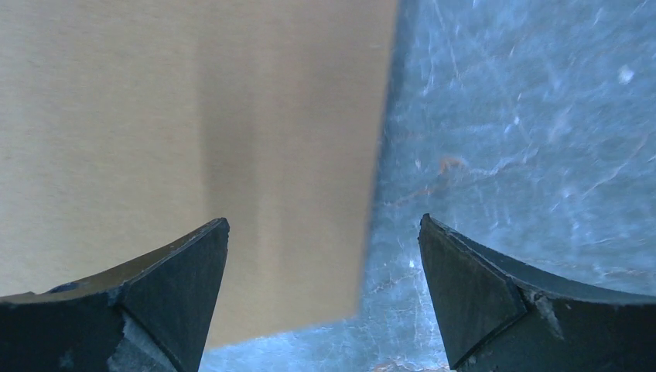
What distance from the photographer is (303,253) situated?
0.262 metres

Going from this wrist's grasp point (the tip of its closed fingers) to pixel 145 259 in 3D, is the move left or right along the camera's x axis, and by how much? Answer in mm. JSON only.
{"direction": "left", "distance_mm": 51}

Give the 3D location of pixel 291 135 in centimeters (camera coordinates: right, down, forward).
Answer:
(-2.7, -4.0, 26.1)

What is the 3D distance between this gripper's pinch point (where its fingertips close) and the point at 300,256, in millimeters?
121

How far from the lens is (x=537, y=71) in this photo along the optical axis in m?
0.229

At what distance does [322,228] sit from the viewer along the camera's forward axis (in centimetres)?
25.9

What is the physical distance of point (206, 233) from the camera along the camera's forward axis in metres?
0.121

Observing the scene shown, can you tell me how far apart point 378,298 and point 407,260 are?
0.121 ft

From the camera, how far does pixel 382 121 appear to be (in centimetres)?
24.9

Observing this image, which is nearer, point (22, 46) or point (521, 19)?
point (521, 19)

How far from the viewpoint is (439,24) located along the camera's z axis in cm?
24.0

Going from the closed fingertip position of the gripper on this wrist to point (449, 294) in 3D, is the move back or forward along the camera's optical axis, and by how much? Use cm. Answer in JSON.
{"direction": "back", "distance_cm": 3.7}

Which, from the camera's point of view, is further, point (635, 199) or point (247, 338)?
point (247, 338)

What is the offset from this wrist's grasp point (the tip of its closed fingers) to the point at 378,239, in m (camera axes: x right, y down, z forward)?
(0.041, 0.022, 0.102)

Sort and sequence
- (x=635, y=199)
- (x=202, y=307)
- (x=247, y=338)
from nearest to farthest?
(x=202, y=307) → (x=635, y=199) → (x=247, y=338)

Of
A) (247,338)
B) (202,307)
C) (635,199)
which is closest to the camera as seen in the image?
(202,307)

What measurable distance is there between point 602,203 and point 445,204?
0.331ft

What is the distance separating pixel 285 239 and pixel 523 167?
7.13 inches

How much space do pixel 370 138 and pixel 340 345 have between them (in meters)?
0.160

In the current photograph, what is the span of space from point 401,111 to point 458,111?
4.0 centimetres

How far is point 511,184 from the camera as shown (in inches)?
9.18

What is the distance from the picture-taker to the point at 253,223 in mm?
268

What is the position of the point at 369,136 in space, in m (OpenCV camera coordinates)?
(0.032, -0.038, 0.251)

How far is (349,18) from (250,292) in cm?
22.8

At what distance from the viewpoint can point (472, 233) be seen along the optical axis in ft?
0.784

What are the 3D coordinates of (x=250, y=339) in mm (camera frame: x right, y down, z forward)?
(-62, 125, 272)

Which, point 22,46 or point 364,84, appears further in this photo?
point 22,46
